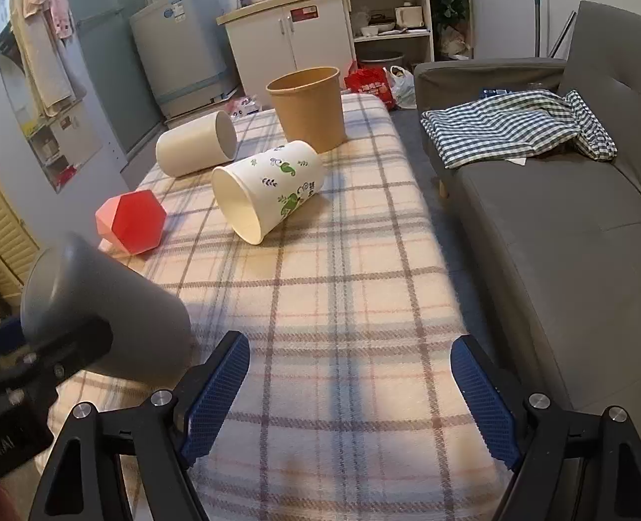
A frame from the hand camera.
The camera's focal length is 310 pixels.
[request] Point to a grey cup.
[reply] (103,303)
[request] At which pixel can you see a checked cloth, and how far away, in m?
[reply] (511,124), 0.61 metres
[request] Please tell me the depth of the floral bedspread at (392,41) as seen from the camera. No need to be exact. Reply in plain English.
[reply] This photo doesn't show any floral bedspread.
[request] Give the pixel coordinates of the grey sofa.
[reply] (600,229)
